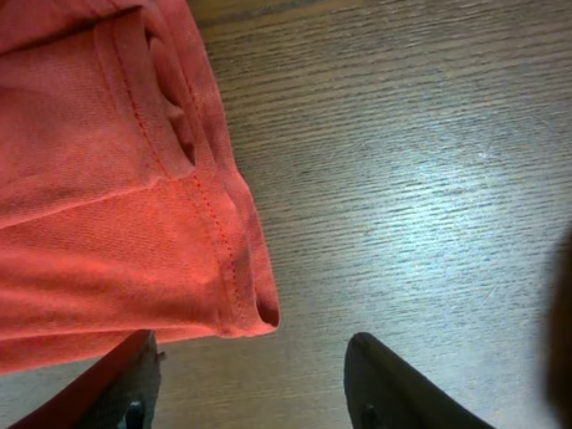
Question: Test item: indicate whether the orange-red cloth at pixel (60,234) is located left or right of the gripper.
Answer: left

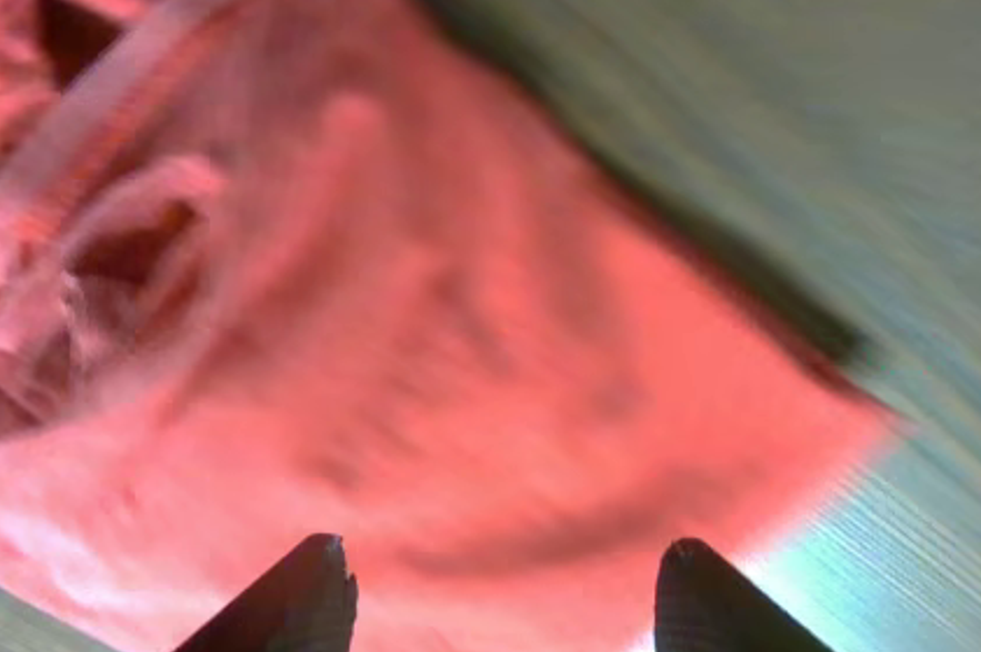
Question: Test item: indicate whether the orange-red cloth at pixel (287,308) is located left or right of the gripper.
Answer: left

